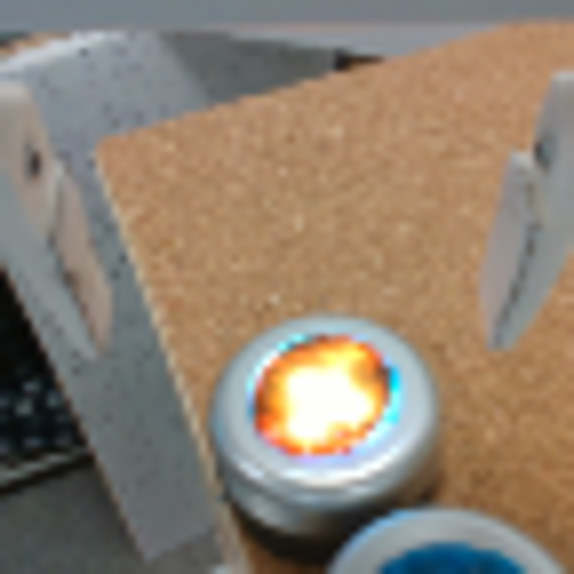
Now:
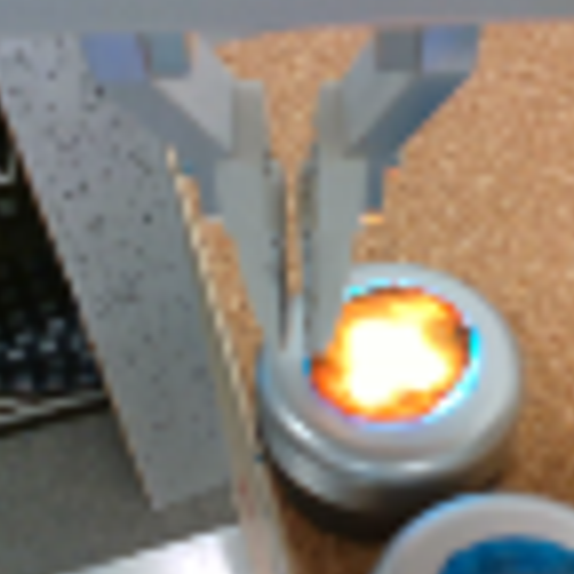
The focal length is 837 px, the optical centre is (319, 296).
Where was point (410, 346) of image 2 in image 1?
[340, 389]
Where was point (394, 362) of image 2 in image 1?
[327, 404]
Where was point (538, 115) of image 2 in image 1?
[447, 165]
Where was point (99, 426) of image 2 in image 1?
[82, 482]
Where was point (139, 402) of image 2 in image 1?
[120, 454]
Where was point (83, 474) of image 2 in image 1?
[71, 532]
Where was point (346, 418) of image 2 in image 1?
[292, 455]
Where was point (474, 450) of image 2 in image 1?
[402, 472]
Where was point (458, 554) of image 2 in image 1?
[392, 562]
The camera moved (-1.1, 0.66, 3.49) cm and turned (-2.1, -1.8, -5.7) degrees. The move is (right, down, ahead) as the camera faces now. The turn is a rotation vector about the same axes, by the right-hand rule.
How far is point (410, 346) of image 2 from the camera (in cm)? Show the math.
Same point in image 1: (340, 389)
Lens distortion: small
Corrected for the turn = (340, 389) rotated by (2.1, 1.8, 5.7) degrees = (358, 361)
Disparity in x = 358 − 410 = -52 px
Pixels from centre = 358 − 319 = 39 px
Depth = (focal length × move right − pixels from centre × move ahead) / disparity = (837 × (-1.1) − 39 × 3.49) / (-52) = (-920.7 − 136.11) / (-52) = -1056.81 / (-52) = 20.3 cm
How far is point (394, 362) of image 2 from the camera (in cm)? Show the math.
Same point in image 1: (327, 404)
Lens distortion: small
Corrected for the turn = (327, 404) rotated by (2.1, 1.8, 5.7) degrees = (344, 375)
Disparity in x = 344 − 394 = -50 px
Pixels from centre = 344 − 319 = 25 px
Depth = (focal length × move right − pixels from centre × move ahead) / disparity = (837 × (-1.1) − 25 × 3.49) / (-50) = (-920.7 − 87.25) / (-50) = -1007.95 / (-50) = 20.2 cm
